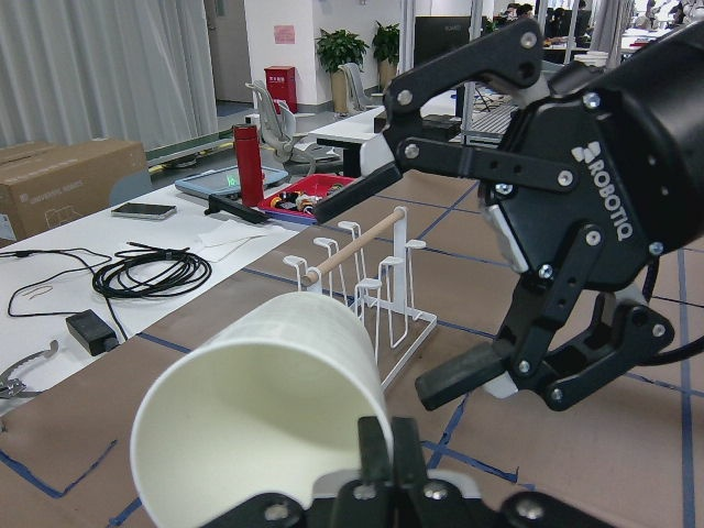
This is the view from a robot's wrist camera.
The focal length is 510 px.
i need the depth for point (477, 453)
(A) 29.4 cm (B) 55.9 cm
(B) 55.9 cm
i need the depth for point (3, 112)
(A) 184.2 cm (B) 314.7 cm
(B) 314.7 cm
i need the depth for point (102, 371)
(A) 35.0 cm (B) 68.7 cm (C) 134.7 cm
(B) 68.7 cm
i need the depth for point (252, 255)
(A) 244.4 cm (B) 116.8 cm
(B) 116.8 cm
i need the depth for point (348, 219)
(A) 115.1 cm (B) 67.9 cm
(A) 115.1 cm
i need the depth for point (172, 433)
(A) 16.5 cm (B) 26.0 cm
(A) 16.5 cm
